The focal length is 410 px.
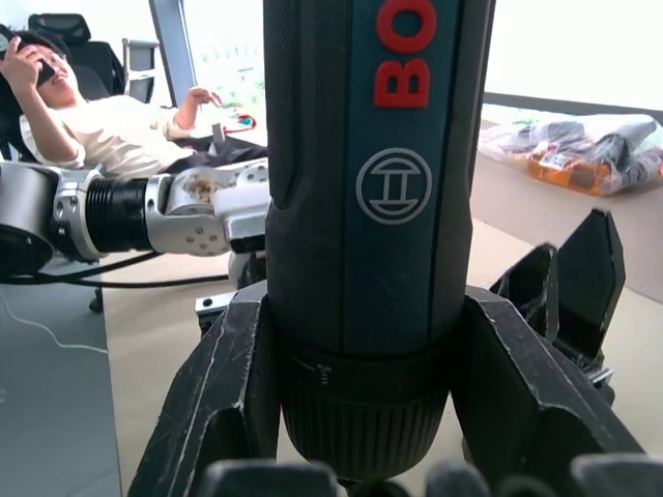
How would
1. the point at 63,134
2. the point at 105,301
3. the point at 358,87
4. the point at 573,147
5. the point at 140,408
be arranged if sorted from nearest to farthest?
the point at 358,87
the point at 140,408
the point at 105,301
the point at 573,147
the point at 63,134

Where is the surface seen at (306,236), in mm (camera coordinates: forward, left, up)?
(66, 4, 2)

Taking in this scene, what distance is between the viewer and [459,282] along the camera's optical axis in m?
0.071

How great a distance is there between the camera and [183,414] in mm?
57

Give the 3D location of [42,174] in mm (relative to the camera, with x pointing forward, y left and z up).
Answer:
(292, 208, 54)

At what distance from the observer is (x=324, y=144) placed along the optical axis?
60 millimetres

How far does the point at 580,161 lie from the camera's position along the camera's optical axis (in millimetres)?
511

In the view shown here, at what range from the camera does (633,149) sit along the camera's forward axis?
50.5 cm

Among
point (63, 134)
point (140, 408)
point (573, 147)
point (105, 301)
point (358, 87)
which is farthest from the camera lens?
point (63, 134)

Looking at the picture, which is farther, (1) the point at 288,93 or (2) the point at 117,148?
(2) the point at 117,148

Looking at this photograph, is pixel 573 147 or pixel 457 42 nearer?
pixel 457 42

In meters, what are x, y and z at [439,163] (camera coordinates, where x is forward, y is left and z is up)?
(0.061, -0.017, 0.013)

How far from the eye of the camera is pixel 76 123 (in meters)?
1.309

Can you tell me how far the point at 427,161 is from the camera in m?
0.060

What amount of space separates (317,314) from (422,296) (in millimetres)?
18

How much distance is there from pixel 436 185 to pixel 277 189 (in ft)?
0.085

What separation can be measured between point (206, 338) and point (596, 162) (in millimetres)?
566

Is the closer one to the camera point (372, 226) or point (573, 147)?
point (372, 226)

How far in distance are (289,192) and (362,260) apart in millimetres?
16

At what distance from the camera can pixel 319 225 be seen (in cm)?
6.4

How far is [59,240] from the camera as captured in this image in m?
0.292

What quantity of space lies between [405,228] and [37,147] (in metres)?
1.445

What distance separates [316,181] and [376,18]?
2.4 centimetres
